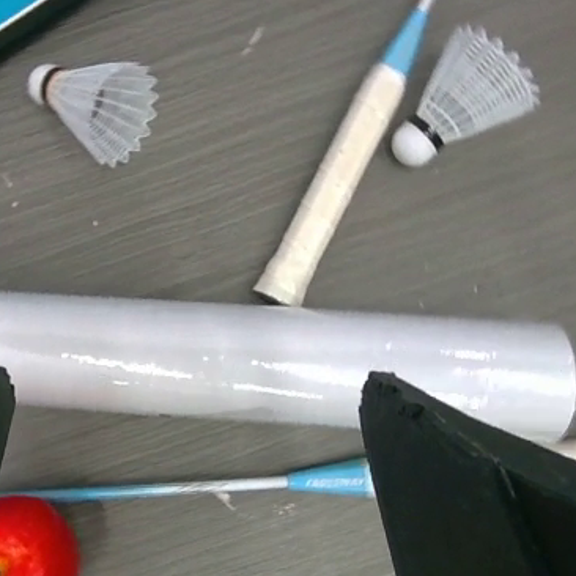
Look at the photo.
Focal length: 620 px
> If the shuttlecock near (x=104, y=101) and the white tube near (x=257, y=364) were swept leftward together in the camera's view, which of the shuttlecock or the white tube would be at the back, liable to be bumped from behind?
The white tube.
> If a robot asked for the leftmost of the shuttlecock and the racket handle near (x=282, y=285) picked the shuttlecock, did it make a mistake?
No.
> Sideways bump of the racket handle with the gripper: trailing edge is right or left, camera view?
Left.
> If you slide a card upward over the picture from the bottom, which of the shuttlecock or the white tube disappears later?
The shuttlecock.
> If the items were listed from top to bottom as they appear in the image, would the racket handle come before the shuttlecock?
No.
